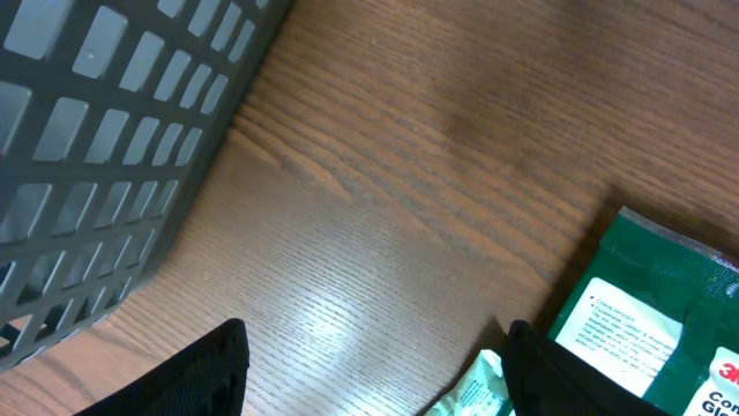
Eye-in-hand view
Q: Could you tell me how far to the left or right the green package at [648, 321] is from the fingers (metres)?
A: right 0.155 m
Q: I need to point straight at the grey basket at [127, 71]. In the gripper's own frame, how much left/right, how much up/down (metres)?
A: left 0.102 m and up 0.055 m
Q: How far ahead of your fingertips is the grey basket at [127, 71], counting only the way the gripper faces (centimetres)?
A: about 9.4 cm
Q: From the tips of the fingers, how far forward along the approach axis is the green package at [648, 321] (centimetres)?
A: about 8.8 cm
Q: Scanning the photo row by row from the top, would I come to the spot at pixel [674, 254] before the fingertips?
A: yes
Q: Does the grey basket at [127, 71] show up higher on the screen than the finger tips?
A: yes
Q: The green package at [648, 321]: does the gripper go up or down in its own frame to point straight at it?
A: down
